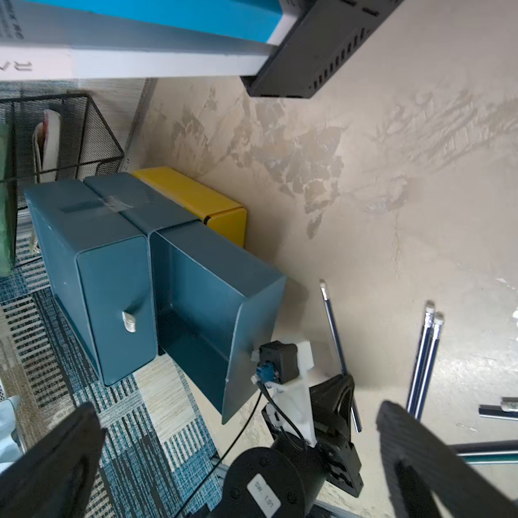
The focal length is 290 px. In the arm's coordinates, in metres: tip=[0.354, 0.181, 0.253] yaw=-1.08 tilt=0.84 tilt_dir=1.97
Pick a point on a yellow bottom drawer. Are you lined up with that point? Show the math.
Yellow bottom drawer: at (201, 197)
Going straight down, the gripper lands at: (453, 244)
Offset right in the image ~ -0.291 m
Offset up in the image ~ -0.003 m
Image right, in the arm's axes = (cos(yaw), sin(yaw)) = (cos(-1.08), sin(-1.08)) = (0.471, -0.882)
Image up, in the arm's axes = (-sin(yaw), cos(yaw)) = (0.882, 0.471)
Move = offset right * image right + offset up * image up = -0.291 * (0.471, -0.882) + (-0.003) * (0.882, 0.471) = (-0.140, 0.255) m
New position = tip + move = (0.354, 0.181) + (-0.140, 0.255) = (0.214, 0.436) m
Length of the move = sqrt((-0.140)**2 + 0.255**2) = 0.291 m
Lined up (within 0.02 m)? 0.291 >= 0.02, so no
